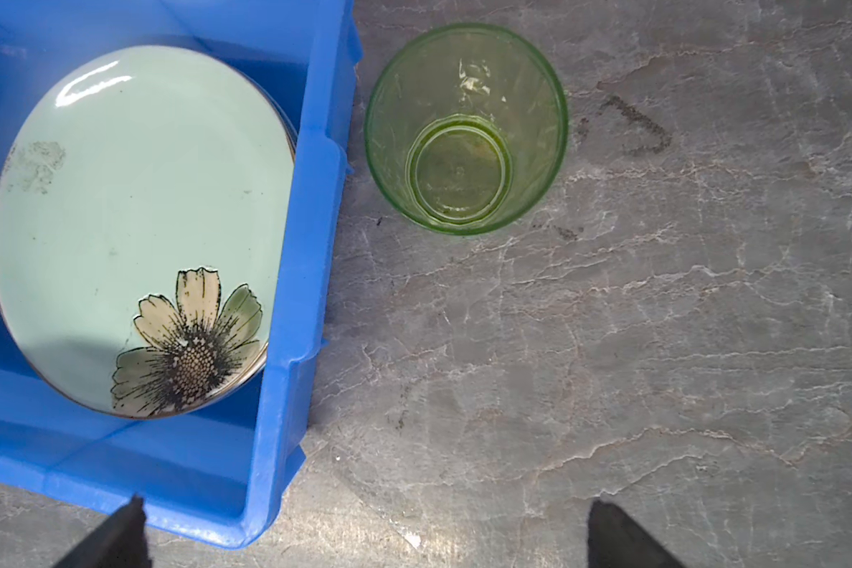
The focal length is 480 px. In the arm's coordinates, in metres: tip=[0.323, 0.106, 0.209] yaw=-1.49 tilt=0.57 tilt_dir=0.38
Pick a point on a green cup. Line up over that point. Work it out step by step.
Green cup: pixel (466, 124)
Spot straight below the gripper: (423, 371)
Gap right in the image ≈ 0.028 m
Gap up in the image ≈ 0.136 m
Image right, in the arm's axes = (cos(yaw), sin(yaw)) = (cos(-1.49), sin(-1.49)) = (0.081, -0.997)
Image up, in the arm's axes = (-sin(yaw), cos(yaw)) = (0.997, 0.081)
Move = gap right * image right + gap up * image up = 0.028 * (0.081, -0.997) + 0.136 * (0.997, 0.081) = (0.138, -0.017) m
New position = tip + move = (0.323, 0.106) + (0.138, -0.017) = (0.461, 0.089) m
Length of the move = sqrt(0.138^2 + (-0.017)^2) = 0.139 m
Lined up before the move (within 0.02 m)? 0.139 >= 0.02, so no
